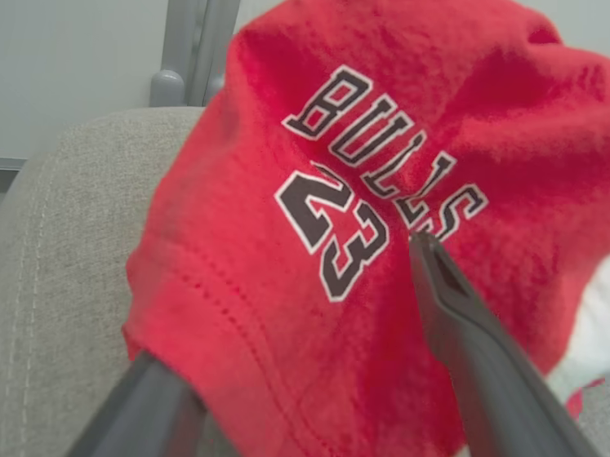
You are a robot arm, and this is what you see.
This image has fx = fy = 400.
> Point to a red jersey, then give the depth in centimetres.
367,122, 12 cm
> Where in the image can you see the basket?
I don't see the basket anywhere in the frame.
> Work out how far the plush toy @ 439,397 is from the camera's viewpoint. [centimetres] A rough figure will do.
I can't answer that: there isn't a plush toy in the photo.
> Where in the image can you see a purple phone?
I can't answer that: there isn't a purple phone in the photo.
